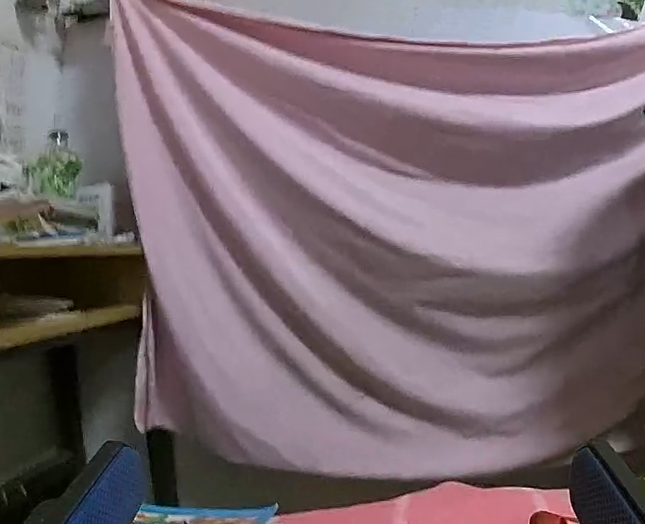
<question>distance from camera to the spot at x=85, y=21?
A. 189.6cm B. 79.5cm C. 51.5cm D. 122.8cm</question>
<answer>D.</answer>
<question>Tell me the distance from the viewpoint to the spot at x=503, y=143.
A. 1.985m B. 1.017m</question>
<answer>B.</answer>
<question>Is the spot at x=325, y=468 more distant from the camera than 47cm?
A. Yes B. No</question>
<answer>A.</answer>
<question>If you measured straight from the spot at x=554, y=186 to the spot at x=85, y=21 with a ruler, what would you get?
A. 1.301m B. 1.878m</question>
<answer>A.</answer>
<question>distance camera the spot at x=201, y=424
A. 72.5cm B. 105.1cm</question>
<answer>B.</answer>
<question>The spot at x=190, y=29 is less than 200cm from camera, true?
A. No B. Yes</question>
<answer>B.</answer>
